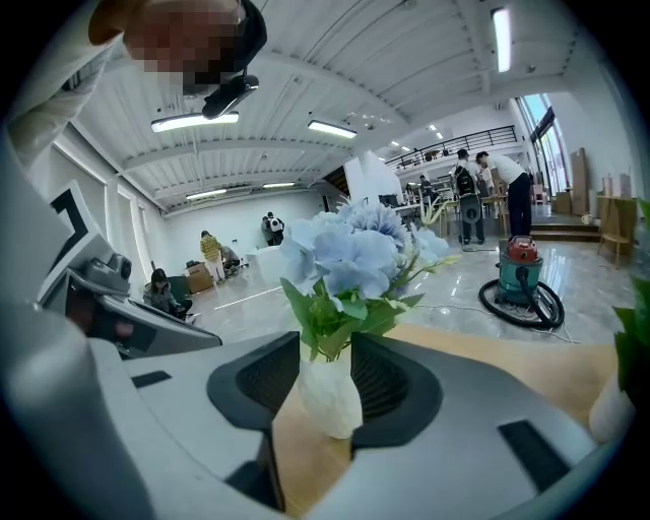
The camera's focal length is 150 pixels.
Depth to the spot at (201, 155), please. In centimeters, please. ~237.1 centimeters.
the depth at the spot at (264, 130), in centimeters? ~236.7 centimeters.
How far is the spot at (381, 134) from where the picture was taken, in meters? ~3.206 meters.
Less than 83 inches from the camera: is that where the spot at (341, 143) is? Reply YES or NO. NO.
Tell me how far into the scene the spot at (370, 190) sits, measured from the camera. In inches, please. ~167.4 inches.
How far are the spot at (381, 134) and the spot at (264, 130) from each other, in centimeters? ~286.1 centimeters.
